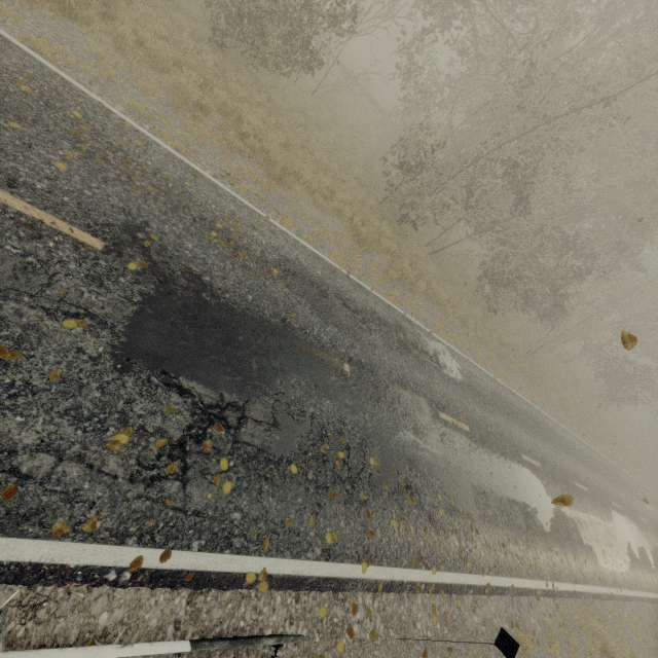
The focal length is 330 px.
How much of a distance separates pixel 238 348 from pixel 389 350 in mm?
4732

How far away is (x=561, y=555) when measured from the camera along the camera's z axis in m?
9.98

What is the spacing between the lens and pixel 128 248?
5.07 m

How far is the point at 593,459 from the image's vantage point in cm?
1892

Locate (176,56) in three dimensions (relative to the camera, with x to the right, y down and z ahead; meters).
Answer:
(-4.49, -8.02, 9.67)

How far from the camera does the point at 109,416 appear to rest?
383cm

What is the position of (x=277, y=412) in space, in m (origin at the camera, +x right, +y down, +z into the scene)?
(-0.86, 1.38, 5.43)

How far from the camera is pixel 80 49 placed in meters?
7.10

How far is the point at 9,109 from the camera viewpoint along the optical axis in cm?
493

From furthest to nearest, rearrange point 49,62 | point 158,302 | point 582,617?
point 582,617 > point 49,62 > point 158,302

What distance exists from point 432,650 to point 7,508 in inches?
253

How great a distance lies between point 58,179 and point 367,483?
7.01 m

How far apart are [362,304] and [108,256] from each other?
6240 millimetres

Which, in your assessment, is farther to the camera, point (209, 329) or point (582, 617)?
point (582, 617)

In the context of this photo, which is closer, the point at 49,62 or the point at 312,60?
the point at 49,62

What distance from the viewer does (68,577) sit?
3.08 meters

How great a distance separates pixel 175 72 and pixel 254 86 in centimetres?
434

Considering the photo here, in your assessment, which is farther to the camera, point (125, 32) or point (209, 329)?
point (125, 32)

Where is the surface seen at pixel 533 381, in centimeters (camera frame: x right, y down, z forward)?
(1164, 302, 1877)

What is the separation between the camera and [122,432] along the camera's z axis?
3.85 metres

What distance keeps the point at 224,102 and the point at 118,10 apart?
3052mm

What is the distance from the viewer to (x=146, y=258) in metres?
5.20

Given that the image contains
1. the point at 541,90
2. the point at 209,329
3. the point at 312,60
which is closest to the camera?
the point at 209,329
